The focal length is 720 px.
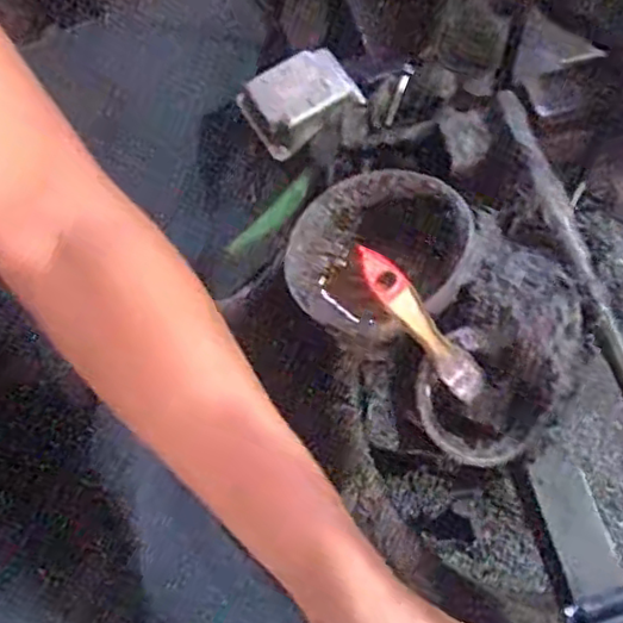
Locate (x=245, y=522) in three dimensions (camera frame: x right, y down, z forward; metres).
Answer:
(-0.031, 0.102, 0.350)

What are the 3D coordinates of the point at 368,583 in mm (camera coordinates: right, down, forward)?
(26, 123, 326)

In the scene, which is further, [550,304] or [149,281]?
[550,304]

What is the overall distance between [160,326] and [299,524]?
11.3cm

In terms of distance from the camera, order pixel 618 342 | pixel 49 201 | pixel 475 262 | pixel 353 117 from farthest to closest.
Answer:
1. pixel 353 117
2. pixel 475 262
3. pixel 618 342
4. pixel 49 201

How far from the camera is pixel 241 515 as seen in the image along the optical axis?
1.149 ft

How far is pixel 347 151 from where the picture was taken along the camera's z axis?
54.8 centimetres

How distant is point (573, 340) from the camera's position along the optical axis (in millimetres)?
436

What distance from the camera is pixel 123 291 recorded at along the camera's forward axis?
1.132ft

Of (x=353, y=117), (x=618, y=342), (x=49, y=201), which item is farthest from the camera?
(x=353, y=117)

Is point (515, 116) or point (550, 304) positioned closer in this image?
point (550, 304)

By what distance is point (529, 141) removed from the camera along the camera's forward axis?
1.575ft

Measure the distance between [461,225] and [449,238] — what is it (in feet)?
0.039

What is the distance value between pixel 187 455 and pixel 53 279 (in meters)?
0.106

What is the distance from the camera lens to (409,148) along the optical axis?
525 mm

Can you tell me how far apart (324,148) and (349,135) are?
0.87 inches

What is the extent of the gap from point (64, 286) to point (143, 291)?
3.8cm

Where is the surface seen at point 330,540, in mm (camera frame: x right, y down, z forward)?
(9, 104, 327)

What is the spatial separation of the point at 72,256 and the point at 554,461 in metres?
0.337

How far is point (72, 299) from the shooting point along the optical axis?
35.4cm

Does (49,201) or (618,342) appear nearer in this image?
(49,201)

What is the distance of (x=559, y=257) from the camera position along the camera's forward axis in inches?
17.85

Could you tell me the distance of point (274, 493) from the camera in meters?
0.335
